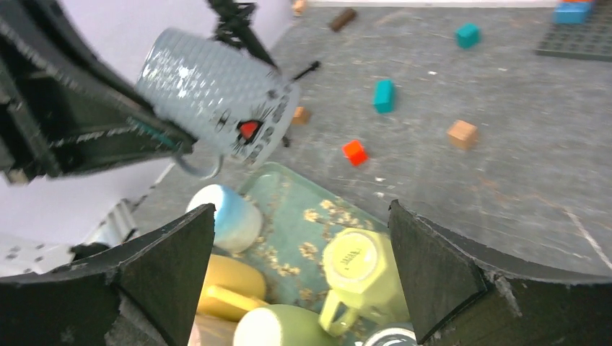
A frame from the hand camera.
1. Work out how far the gripper fingertips are from the green mug located at [279, 324]. Use centimeters. Answer in JSON.
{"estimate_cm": 19.2}
2. Which way is the teal flowered tray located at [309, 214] from the fingertips, left or right, and how far in centimeters? Answer in JSON. Positive means right.
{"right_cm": 0.9}
3. Along the approach direction, how far must the gripper still advance to reach the teal flowered tray in centimeters? Answer in JSON.
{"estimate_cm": 16.9}
